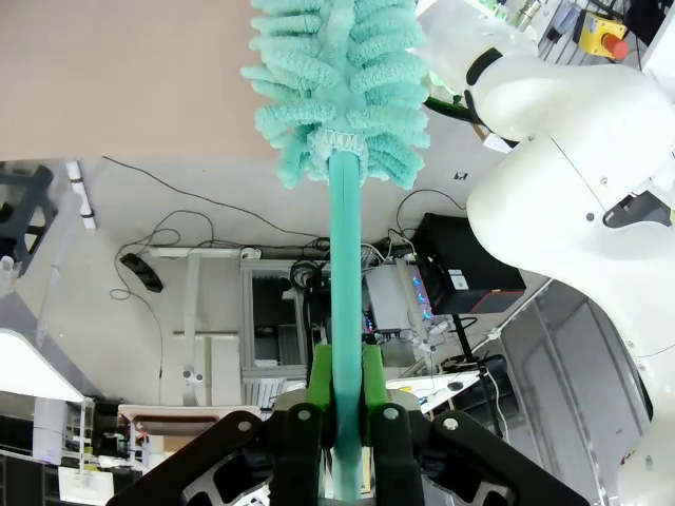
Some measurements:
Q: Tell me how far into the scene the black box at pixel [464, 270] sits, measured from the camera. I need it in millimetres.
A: about 1792 millimetres
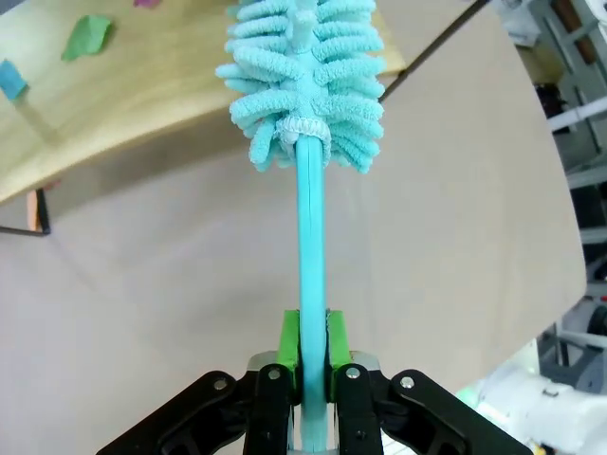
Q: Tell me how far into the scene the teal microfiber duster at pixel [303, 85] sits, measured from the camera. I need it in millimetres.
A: about 121 millimetres
